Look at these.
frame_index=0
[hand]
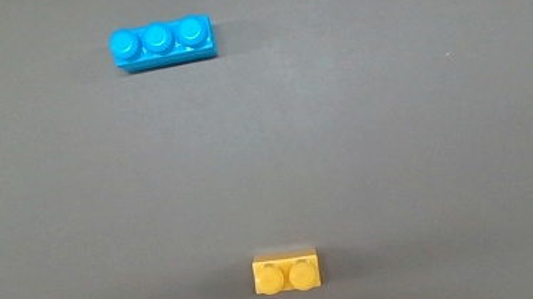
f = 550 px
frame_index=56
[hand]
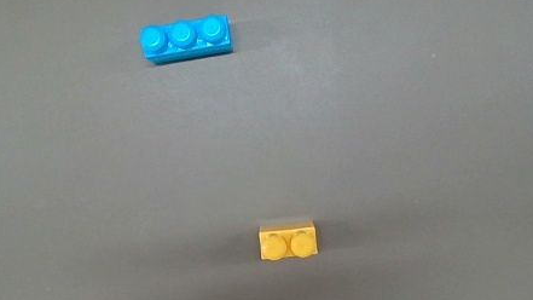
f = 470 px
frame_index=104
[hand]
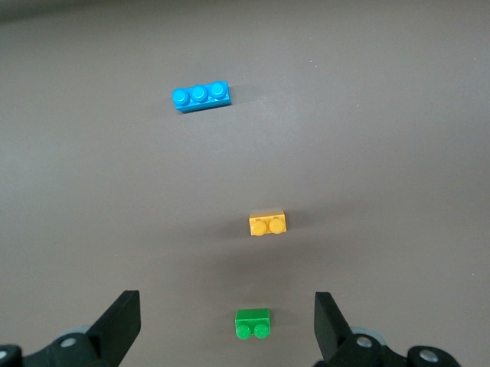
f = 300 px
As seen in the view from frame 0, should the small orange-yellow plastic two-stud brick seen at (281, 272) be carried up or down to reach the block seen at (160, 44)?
up
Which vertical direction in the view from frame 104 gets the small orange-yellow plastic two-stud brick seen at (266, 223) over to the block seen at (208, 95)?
up
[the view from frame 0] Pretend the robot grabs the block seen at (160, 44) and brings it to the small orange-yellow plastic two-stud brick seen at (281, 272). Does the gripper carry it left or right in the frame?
right
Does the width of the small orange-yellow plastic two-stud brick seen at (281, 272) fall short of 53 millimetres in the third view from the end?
yes
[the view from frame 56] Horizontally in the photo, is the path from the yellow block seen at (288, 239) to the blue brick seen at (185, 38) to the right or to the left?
left
